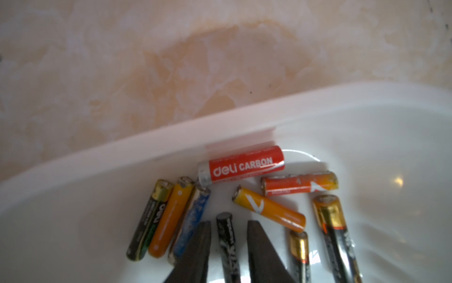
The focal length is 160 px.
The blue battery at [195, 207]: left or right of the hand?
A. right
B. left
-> B
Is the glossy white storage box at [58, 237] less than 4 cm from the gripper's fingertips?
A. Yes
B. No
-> B
